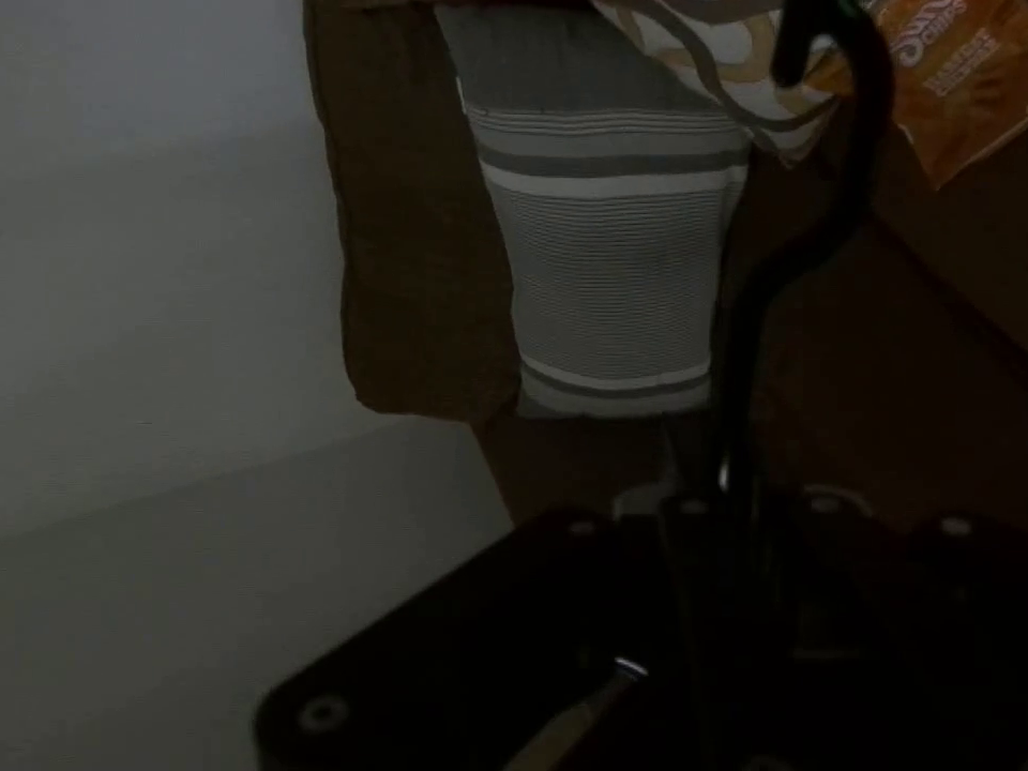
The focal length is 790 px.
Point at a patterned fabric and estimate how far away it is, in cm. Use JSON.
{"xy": [613, 153], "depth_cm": 80.2}
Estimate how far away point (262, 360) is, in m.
1.458
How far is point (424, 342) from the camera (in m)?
1.179
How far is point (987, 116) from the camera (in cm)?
52.9
